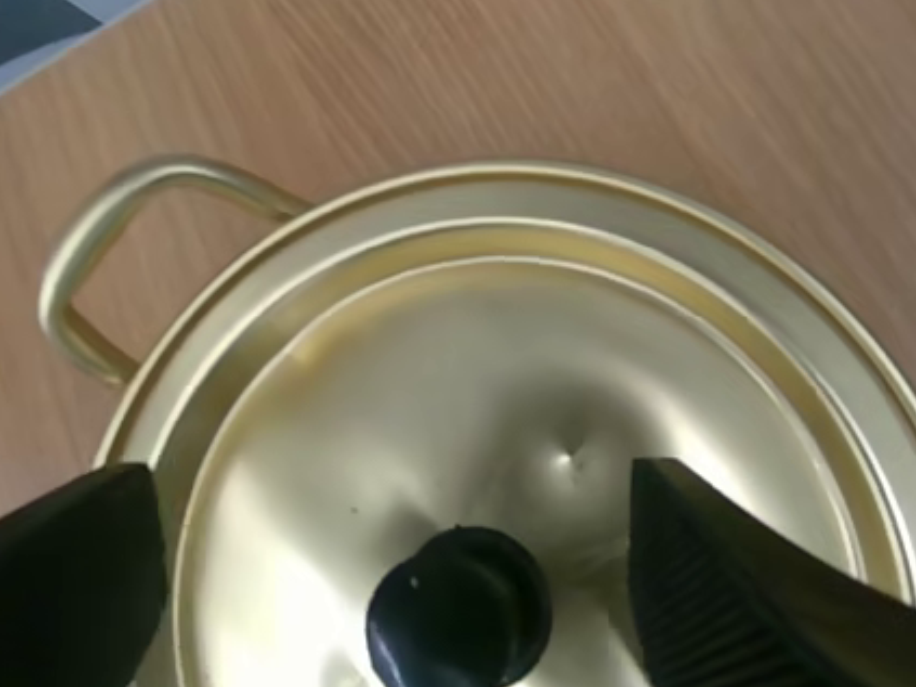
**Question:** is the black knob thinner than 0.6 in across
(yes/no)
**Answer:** No.

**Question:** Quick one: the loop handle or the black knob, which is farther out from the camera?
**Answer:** The loop handle.

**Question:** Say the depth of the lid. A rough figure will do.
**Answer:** 6 in.

